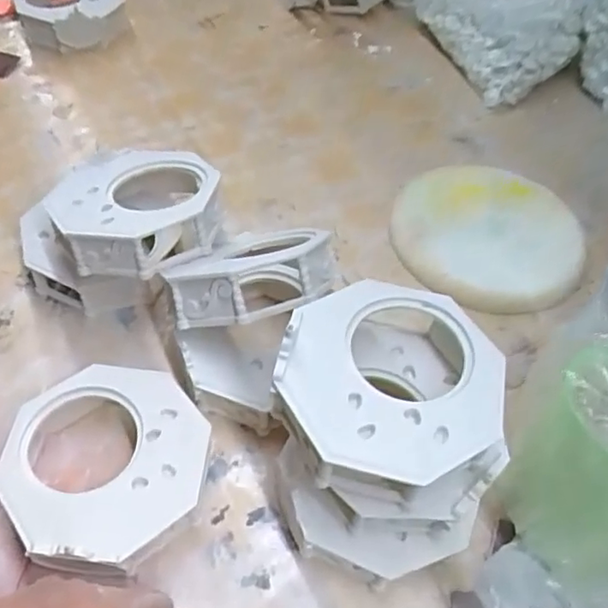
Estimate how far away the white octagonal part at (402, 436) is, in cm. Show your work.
Endpoints: (390, 284), (390, 519)
Actual size ≈ 12.9 cm
Size in the image = 519 - 284 = 235 px
Focal length ≈ 600 px
Depth = focal length * actual size / size in the image = 600 * 12.9 / 235 = 32.9 cm
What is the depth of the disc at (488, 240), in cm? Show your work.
Endpoints: (390, 240), (584, 240)
Actual size ≈ 17.0 cm
Size in the image = 584 - 390 = 194 px
Depth = focal length * actual size / size in the image = 600 * 17.0 / 194 = 52.6 cm
